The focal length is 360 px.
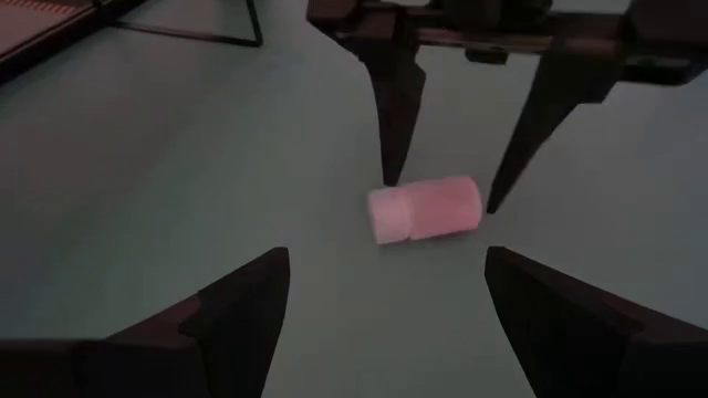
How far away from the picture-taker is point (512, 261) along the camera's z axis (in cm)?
9.3

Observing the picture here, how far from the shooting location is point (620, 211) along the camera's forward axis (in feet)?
0.75

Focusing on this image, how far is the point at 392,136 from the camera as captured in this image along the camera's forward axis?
0.19 metres

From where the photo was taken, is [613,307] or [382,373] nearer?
[613,307]

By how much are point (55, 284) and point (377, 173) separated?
0.681ft

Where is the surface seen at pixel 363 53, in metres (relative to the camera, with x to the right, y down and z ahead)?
(0.003, -0.075, 0.181)

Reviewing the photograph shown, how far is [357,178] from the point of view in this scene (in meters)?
0.25

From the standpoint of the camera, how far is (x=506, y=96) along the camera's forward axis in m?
0.31

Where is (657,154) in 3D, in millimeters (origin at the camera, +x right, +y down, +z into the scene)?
(221, -35, 261)

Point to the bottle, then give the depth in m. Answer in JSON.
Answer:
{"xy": [428, 208], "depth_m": 0.202}

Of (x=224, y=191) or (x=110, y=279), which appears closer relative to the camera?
(x=110, y=279)

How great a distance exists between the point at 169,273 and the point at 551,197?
0.805 feet

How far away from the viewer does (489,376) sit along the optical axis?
0.558 feet

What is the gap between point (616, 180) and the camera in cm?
24.6

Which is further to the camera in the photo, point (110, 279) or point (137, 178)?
point (137, 178)

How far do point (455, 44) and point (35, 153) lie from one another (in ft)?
1.04

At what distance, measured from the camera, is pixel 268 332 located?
88mm

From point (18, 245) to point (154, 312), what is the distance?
0.364 ft
